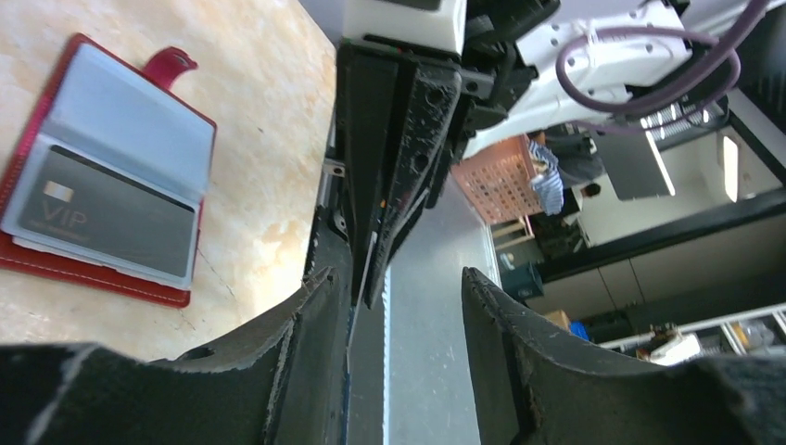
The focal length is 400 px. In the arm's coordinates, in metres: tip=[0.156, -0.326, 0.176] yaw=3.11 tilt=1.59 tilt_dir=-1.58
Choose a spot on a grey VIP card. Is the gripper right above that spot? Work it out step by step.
Grey VIP card: at (91, 209)
Spot straight below the gripper: (157, 376)
Offset right in the picture ≈ -0.075 m
Offset up in the picture ≈ 0.064 m
Picture right, in the arm's axes = (cos(yaw), sin(yaw)) = (cos(3.11), sin(3.11)) = (-1.000, 0.032)
Picture up, in the arm's axes = (-sin(yaw), cos(yaw)) = (-0.032, -1.000)
Move = offset right · picture right + offset up · picture up = -0.075 · (-1.000, 0.032) + 0.064 · (-0.032, -1.000) = (0.073, -0.066) m
Goal = tip + move = (0.156, -0.326) + (0.073, -0.066) = (0.229, -0.392) m
Length of the move = √(0.073² + (-0.066)²) = 0.098 m
Lined up (within 0.02 m)? 0.098 ≥ 0.02, so no
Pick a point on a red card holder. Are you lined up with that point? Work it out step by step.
Red card holder: at (171, 62)
Spot straight below the gripper: (157, 376)
Offset right in the picture ≈ -0.089 m (as if seen from straight overhead; perspective puts the point's pixel right of the landing spot)
Offset up in the picture ≈ 0.183 m
Picture right, in the arm's axes = (cos(yaw), sin(yaw)) = (cos(3.11), sin(3.11)) = (-1.000, 0.032)
Picture up, in the arm's axes = (-sin(yaw), cos(yaw)) = (-0.032, -1.000)
Move = offset right · picture right + offset up · picture up = -0.089 · (-1.000, 0.032) + 0.183 · (-0.032, -1.000) = (0.083, -0.186) m
Goal = tip + move = (0.156, -0.326) + (0.083, -0.186) = (0.239, -0.512) m
Length of the move = √(0.083² + (-0.186)²) = 0.204 m
Lined up (within 0.02 m)? 0.204 ≥ 0.02, so no
